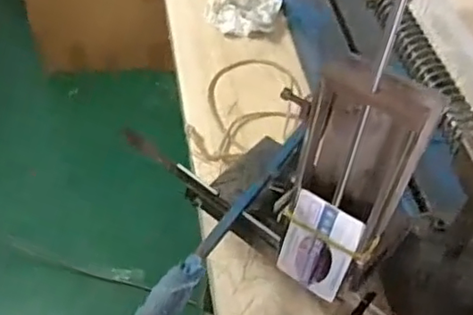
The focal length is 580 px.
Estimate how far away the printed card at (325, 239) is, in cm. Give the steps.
Opposite edges: (334, 205), (297, 284)
Real span ≈ 6.7 cm
Span in pixels = √((334 - 297)² + (284 - 205)²) = 87 px
Distance from the camera = focal length · real span / span in pixels = 580 · 6.7 / 87 = 44.7 cm
